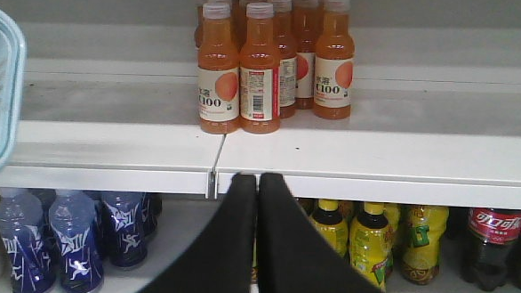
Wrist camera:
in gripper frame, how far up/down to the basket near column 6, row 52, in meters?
0.038 meters down
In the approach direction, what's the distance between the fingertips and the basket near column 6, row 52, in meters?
0.300 meters
